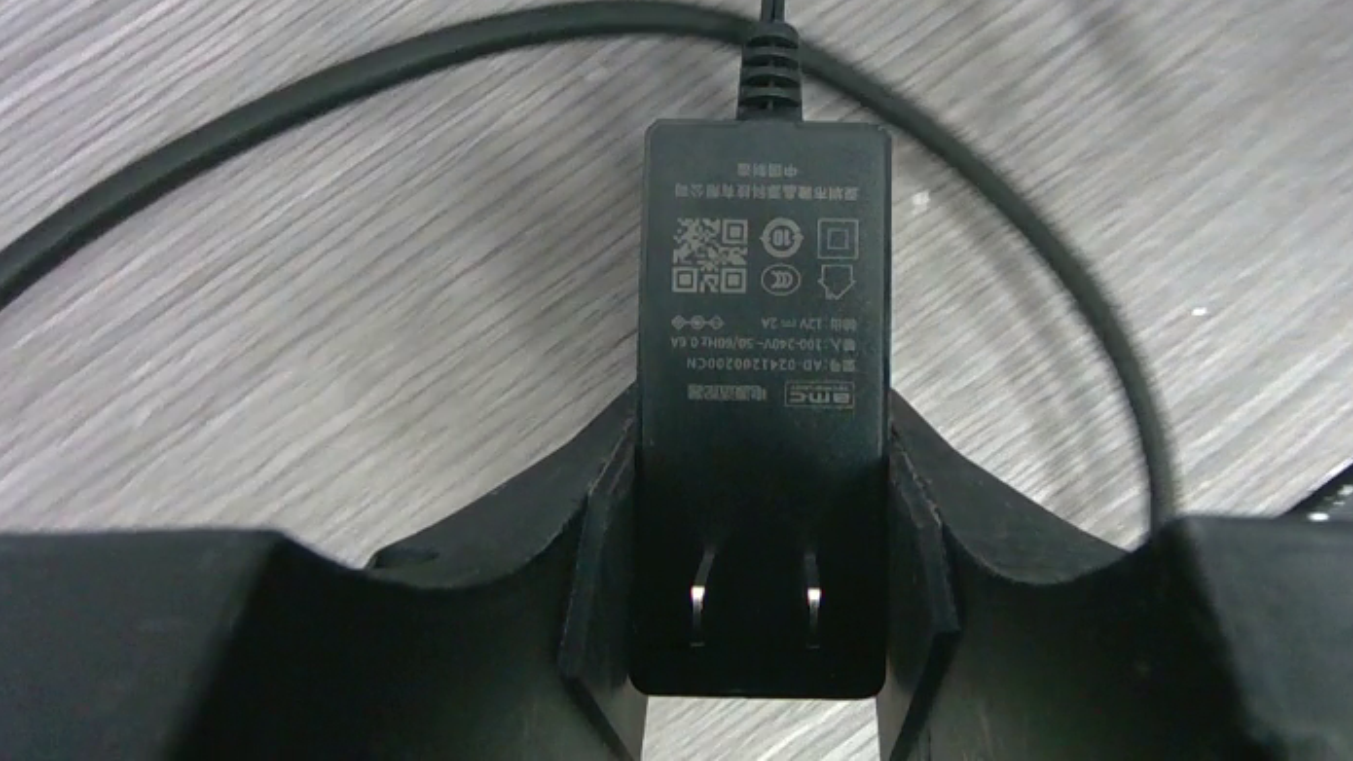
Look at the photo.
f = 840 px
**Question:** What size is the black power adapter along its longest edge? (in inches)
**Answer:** roughly 2.8 inches

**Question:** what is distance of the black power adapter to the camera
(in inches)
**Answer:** roughly 4.1 inches

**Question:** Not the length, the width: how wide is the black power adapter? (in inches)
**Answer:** roughly 1.2 inches

